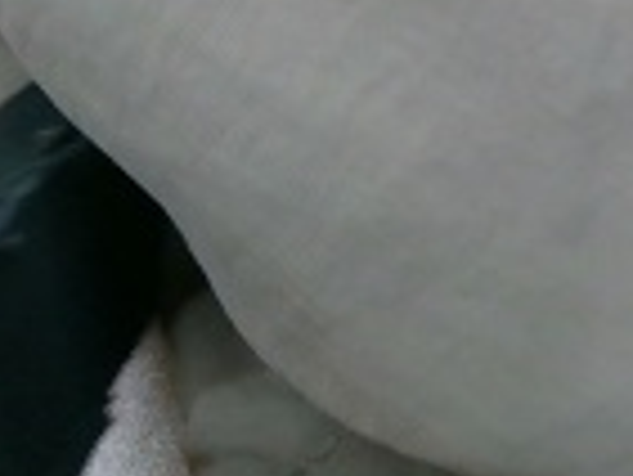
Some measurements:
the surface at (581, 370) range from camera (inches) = 3.1
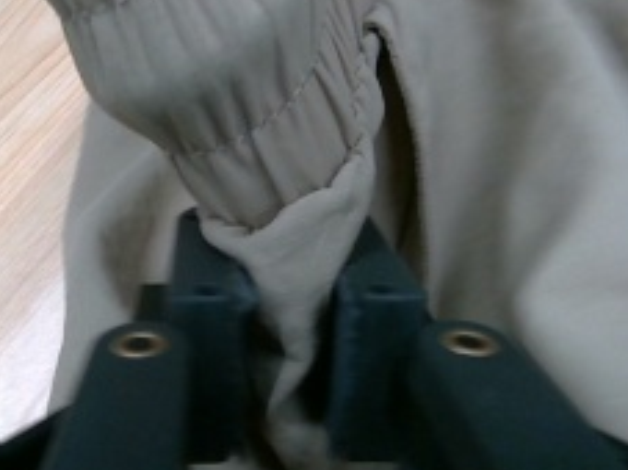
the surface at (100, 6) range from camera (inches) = 2.9
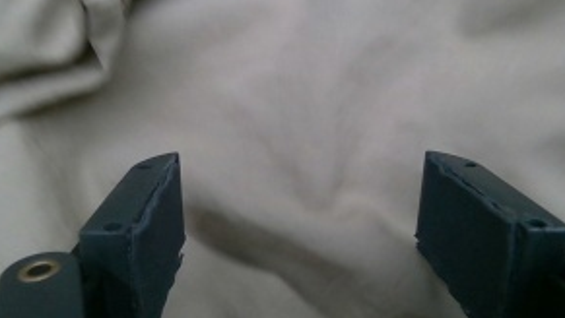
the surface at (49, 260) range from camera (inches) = 2.6
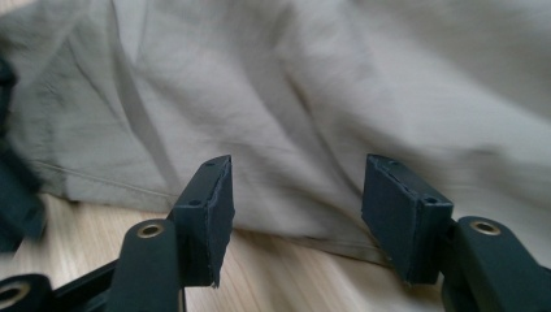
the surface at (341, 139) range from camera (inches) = 5.6
